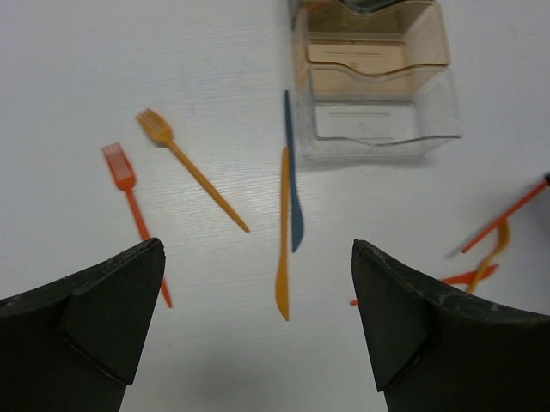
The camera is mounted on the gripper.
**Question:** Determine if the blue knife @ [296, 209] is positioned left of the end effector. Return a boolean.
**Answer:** False

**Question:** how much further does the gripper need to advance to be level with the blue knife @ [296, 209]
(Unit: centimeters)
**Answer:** Around 15.7 cm

